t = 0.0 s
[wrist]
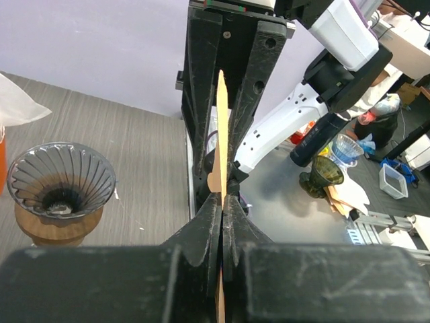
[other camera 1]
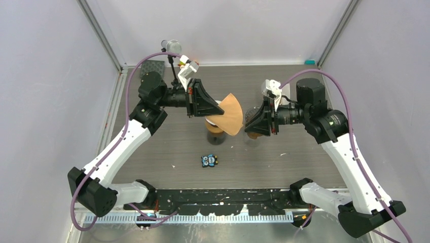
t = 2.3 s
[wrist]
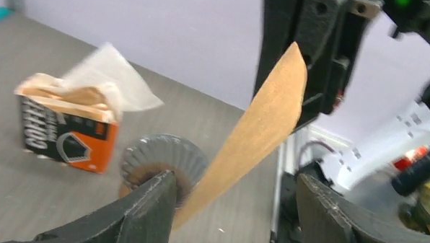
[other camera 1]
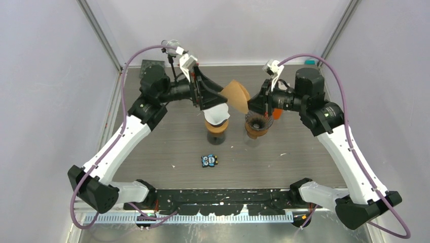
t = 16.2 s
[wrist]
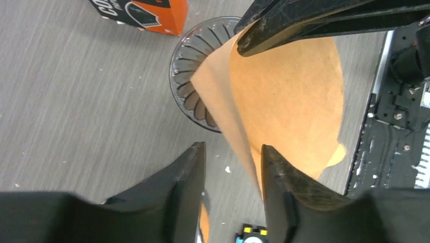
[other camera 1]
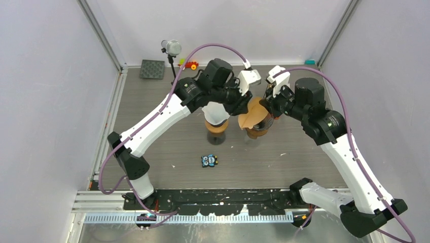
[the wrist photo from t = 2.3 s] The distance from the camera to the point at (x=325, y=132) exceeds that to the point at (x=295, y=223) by 25.0 centimetres.
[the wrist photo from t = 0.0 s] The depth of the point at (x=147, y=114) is 78.4 centimetres.
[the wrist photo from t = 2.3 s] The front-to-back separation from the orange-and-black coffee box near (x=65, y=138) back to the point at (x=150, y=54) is 30.9 centimetres.
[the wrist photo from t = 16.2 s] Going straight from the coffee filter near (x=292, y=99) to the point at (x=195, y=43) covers 14.4 centimetres.
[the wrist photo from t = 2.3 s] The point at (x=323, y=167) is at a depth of 53.9 centimetres.
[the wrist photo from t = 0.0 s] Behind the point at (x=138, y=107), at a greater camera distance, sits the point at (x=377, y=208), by 171.6 centimetres.
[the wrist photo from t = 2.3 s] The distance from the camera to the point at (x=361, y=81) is 74.6 centimetres.
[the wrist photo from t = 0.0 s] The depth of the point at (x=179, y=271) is 3.9 centimetres.
